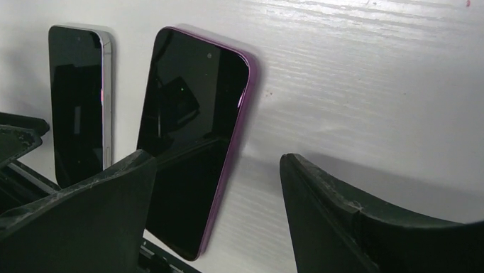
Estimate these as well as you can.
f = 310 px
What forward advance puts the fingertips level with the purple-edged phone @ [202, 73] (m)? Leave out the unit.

0.054

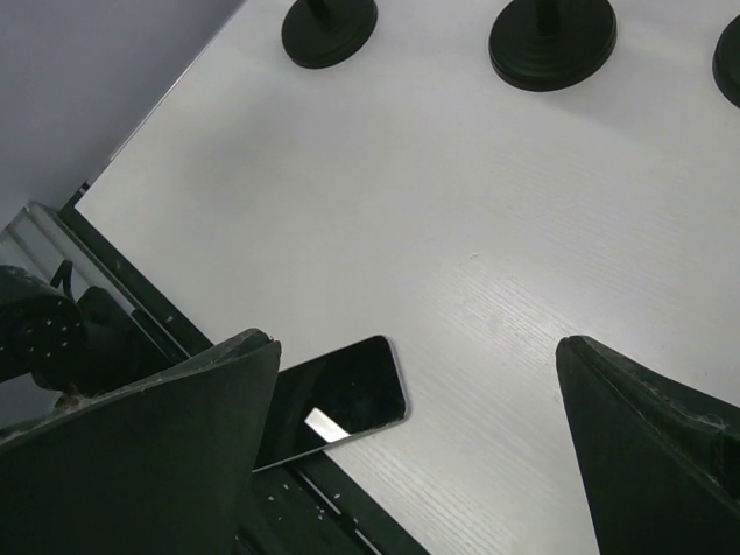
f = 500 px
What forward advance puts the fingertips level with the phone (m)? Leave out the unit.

0.101

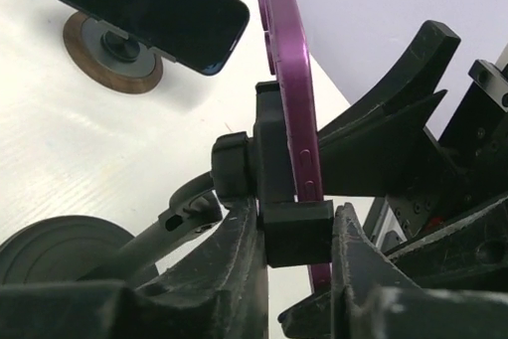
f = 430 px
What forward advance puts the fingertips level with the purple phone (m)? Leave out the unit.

0.011

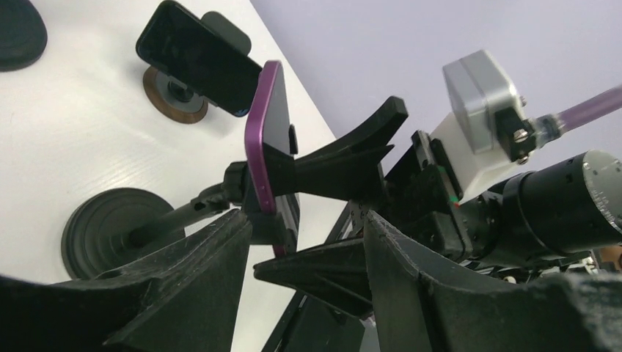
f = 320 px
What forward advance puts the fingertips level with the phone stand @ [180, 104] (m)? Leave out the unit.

0.268

